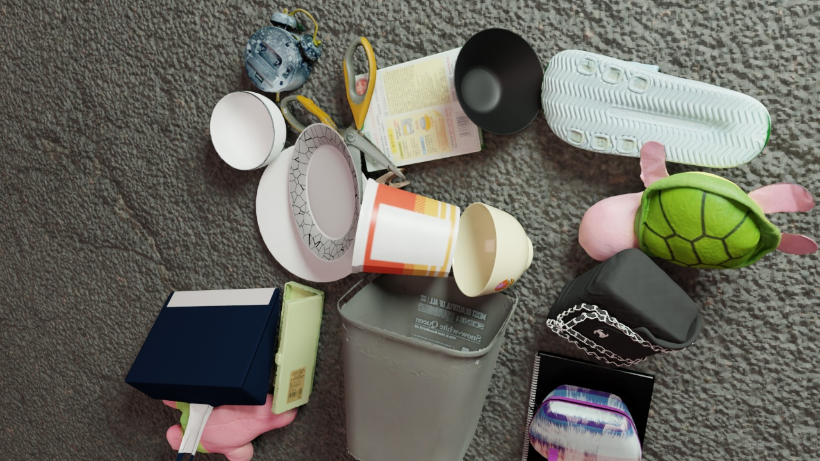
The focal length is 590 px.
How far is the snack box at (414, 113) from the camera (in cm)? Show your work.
Edge pixels: (361, 132), (462, 108)
True size ≈ 13.8 cm
Apparent size = √((462 − 361)² + (132 − 108)²) = 104 px
Depth = focal length × true size ÷ apparent size = 590 × 13.8 ÷ 104 = 78.3 cm
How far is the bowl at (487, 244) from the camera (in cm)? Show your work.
Edge pixels: (478, 202), (478, 296)
True size ≈ 11.9 cm
Apparent size = 296 − 202 = 94 px
Depth = focal length × true size ÷ apparent size = 590 × 11.9 ÷ 94 = 74.7 cm
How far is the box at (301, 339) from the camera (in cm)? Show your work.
Edge pixels: (300, 283), (283, 412)
True size ≈ 20.4 cm
Apparent size = √((300 − 283)² + (412 − 283)²) = 130 px
Depth = focal length × true size ÷ apparent size = 590 × 20.4 ÷ 130 = 92.6 cm
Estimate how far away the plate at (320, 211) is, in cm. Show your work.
Edge pixels: (319, 145), (319, 282)
True size ≈ 20.5 cm
Apparent size = 282 − 145 = 137 px
Depth = focal length × true size ÷ apparent size = 590 × 20.5 ÷ 137 = 88.3 cm
